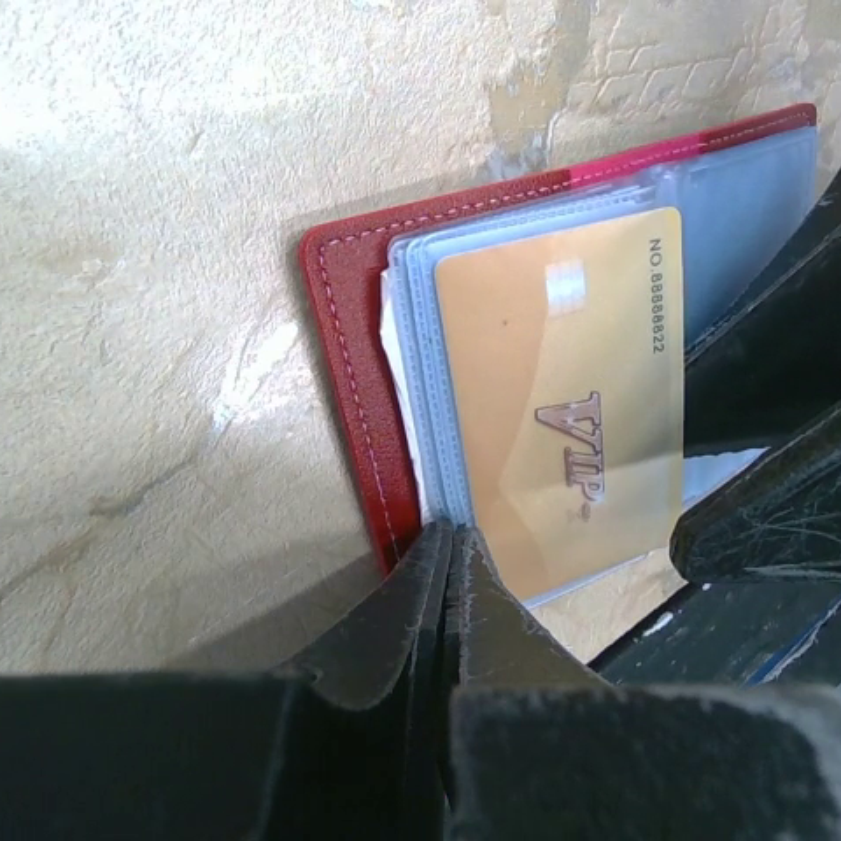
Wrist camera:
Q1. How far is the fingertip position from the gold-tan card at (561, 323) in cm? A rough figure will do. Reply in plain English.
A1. Distance from the fingertips to the gold-tan card at (561, 323): 5 cm.

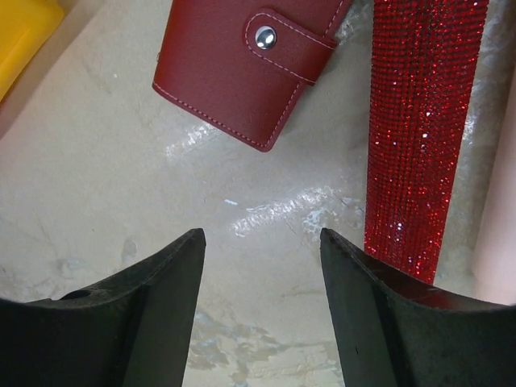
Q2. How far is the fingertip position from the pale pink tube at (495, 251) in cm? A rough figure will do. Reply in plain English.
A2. Distance from the fingertips to the pale pink tube at (495, 251): 12 cm.

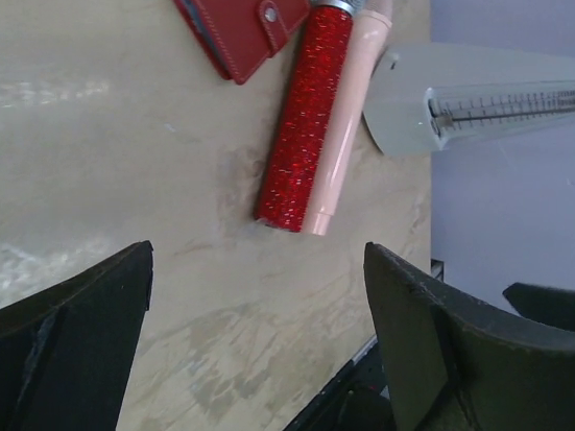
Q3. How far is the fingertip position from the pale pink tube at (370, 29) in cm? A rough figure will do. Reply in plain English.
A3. Distance from the fingertips to the pale pink tube at (370, 29): 28 cm.

